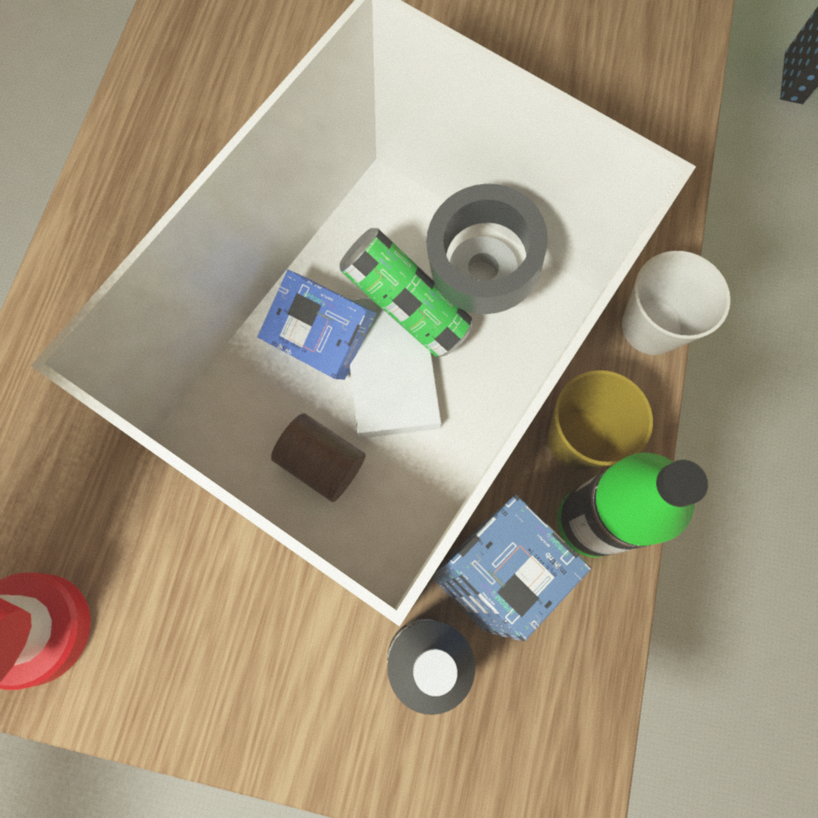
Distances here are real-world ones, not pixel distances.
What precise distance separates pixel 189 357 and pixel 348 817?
16.93 inches

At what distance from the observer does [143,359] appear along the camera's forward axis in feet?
1.899

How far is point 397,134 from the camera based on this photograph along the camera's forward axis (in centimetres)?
70.9

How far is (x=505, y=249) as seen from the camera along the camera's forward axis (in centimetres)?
72.3

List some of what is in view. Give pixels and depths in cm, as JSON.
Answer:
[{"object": "box", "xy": [393, 380], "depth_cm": 67.5}]

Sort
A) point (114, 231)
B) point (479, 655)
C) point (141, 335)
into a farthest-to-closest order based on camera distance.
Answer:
point (114, 231)
point (479, 655)
point (141, 335)

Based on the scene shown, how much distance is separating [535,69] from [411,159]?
0.215 m

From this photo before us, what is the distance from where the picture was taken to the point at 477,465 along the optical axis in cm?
67.8

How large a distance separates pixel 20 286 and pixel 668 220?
69.4 centimetres

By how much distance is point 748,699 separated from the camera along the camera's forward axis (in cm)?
141.3

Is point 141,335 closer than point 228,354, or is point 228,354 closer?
point 141,335

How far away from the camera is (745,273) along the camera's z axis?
1680mm

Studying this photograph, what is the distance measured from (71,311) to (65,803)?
109.6cm

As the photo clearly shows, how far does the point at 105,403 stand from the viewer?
56.6 cm

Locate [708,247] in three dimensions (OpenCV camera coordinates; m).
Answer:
(0.733, -0.395, 1.697)

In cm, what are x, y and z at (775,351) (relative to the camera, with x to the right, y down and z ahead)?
(85.8, -13.5, 162.6)

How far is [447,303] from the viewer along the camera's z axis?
66.0 cm

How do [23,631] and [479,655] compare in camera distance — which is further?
[479,655]
